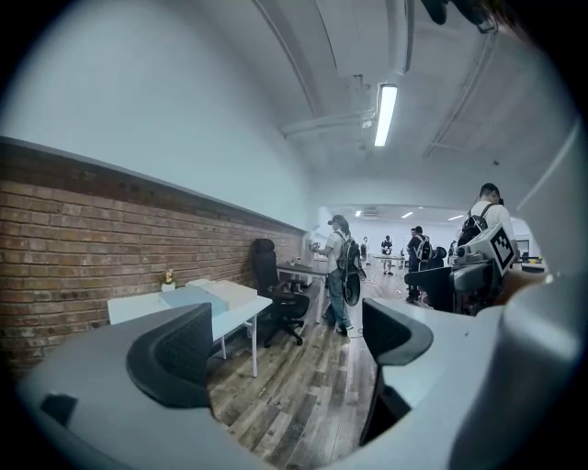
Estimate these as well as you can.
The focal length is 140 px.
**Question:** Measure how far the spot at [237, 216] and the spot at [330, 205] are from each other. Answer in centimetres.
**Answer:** 241.6 centimetres

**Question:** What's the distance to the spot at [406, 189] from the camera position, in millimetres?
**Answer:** 2445 millimetres

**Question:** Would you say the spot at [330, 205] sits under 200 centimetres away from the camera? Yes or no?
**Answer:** no

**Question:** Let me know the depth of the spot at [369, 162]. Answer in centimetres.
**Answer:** 275.5 centimetres

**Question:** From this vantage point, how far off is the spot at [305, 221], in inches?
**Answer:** 118.0 inches

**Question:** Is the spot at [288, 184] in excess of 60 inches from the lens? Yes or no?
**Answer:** yes

